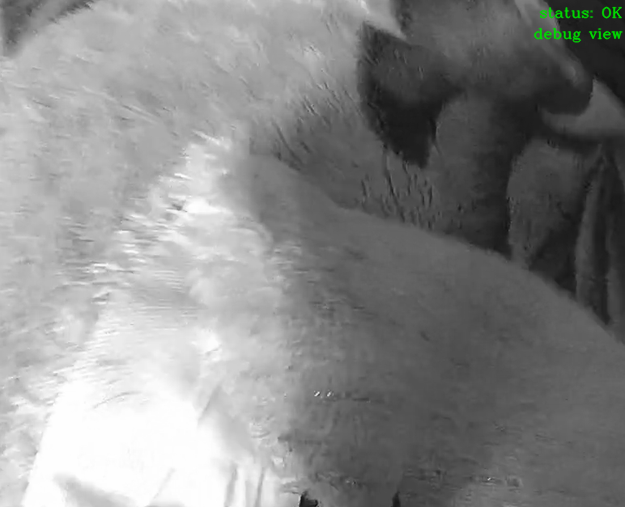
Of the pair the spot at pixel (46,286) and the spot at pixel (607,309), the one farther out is the spot at pixel (607,309).
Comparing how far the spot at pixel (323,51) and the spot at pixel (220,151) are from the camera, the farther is the spot at pixel (323,51).
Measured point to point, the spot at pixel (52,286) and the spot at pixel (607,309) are 9.3 inches apart.
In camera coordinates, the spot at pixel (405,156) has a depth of 7.9 inches.
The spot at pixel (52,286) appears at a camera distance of 5.5 inches.
